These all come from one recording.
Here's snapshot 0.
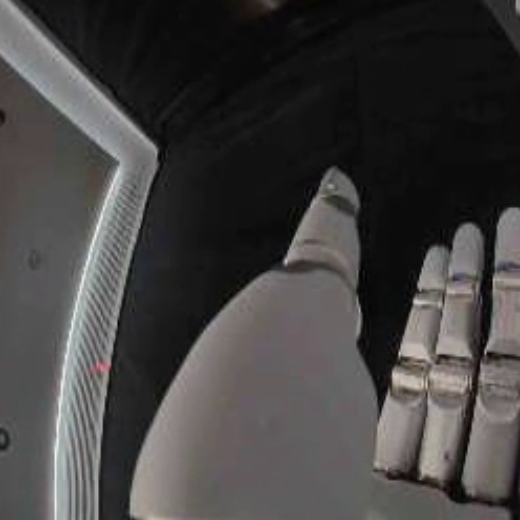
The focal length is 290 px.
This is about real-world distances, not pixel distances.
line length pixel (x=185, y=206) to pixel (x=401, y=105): 0.97 m
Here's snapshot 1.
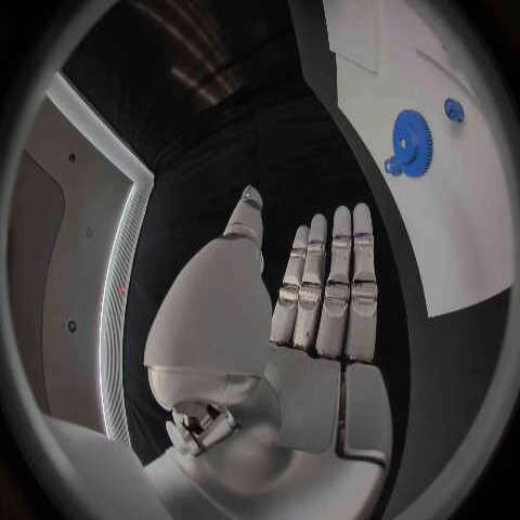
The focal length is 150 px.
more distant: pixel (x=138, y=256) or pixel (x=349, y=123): pixel (x=138, y=256)
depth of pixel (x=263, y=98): 1.02 m
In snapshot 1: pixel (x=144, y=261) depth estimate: 1.02 m
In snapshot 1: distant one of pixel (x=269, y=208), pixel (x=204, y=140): pixel (x=204, y=140)
